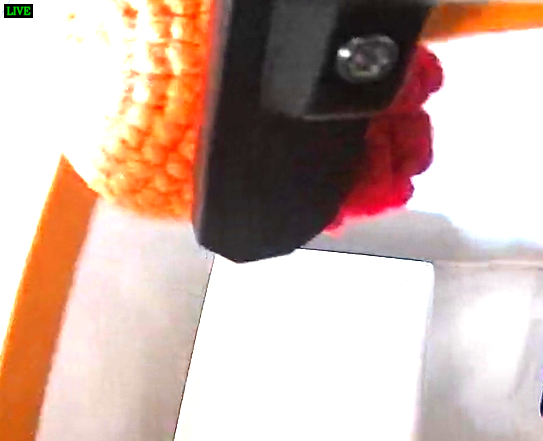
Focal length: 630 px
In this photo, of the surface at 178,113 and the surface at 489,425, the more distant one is the surface at 489,425.
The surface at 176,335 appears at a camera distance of 158 millimeters.
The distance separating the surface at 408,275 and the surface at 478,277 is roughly 56 millimeters.
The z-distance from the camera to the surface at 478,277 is 183 millimeters.
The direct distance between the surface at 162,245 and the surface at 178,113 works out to 104 millimeters.
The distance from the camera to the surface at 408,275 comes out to 137 millimeters.
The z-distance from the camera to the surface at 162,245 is 157 millimeters.
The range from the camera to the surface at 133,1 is 57 millimeters.
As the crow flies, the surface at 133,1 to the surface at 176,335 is 114 millimeters.
